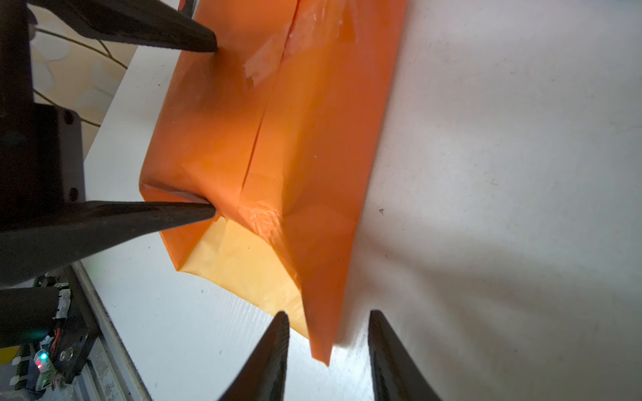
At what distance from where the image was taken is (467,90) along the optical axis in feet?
0.451

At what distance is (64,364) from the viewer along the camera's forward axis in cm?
25.6

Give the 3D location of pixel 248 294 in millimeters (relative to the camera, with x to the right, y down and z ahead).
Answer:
(-64, 74, 178)

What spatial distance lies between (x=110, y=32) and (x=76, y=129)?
0.184ft

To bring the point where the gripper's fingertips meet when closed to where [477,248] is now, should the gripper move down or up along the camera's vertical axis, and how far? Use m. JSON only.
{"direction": "up", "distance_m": 0.025}

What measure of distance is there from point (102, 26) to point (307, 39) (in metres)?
0.117

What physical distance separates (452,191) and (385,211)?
0.039 metres

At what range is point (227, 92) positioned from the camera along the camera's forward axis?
134 mm

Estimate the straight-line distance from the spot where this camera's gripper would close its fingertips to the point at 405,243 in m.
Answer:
0.065

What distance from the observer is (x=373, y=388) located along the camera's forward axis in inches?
2.29

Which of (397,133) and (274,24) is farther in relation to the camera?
(397,133)

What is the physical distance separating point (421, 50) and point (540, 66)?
0.226ft

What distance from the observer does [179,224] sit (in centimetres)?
13.3

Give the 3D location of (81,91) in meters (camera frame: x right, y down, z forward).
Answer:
(-0.523, -0.206, 0.472)

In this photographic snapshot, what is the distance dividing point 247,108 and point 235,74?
0.092 ft

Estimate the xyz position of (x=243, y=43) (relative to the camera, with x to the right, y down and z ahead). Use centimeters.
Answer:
(-5.2, -8.6, 13.6)

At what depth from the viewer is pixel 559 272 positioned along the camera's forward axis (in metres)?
0.101

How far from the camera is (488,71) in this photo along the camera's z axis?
0.134 m

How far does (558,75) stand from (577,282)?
0.323ft

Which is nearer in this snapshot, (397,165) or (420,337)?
(420,337)

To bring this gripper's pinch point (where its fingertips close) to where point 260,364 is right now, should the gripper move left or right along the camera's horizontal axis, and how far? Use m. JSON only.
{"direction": "left", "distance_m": 0.019}

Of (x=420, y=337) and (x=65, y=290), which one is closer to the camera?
(x=420, y=337)

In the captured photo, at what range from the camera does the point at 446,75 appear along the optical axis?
0.146 meters

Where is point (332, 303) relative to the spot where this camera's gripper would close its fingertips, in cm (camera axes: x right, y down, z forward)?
(0.3, 1.0, 3.9)

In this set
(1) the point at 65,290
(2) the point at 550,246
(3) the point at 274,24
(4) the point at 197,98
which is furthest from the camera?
(1) the point at 65,290

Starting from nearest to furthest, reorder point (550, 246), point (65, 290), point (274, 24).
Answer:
point (550, 246)
point (274, 24)
point (65, 290)

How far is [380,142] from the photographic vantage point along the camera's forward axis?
0.155 m
